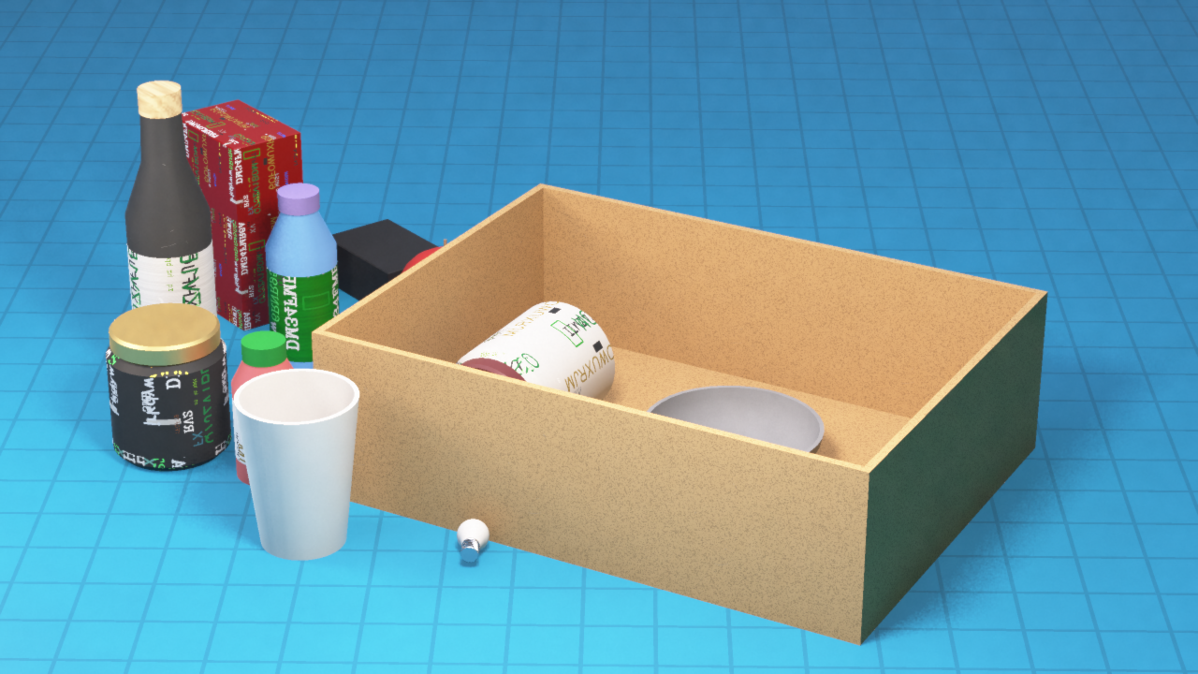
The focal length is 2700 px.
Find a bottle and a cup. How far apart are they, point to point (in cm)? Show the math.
Bottle: at (168, 211), depth ≈ 189.2 cm
Cup: at (299, 458), depth ≈ 170.7 cm
Gap across the image ≈ 19.9 cm
Depth gap = 189.2 - 170.7 = 18.5 cm
Total distance = √(gap across the image² + depth gap²) = √(19.9² + 18.5²) = 27.2 cm
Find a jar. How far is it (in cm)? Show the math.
Pixel: (168, 387)
Edge pixels: (162, 303), (173, 470)
Apparent size = √((173 - 162)² + (470 - 303)²) = 167 px
Real size ≈ 11.7 cm
Distance from the camera = focal length × real size / apparent size = 2700 × 11.7 / 167 = 189.2 cm
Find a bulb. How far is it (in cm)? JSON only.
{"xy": [472, 538], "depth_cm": 174.3}
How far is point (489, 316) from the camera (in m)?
1.98
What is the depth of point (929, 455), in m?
1.70
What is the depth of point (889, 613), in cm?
169.1
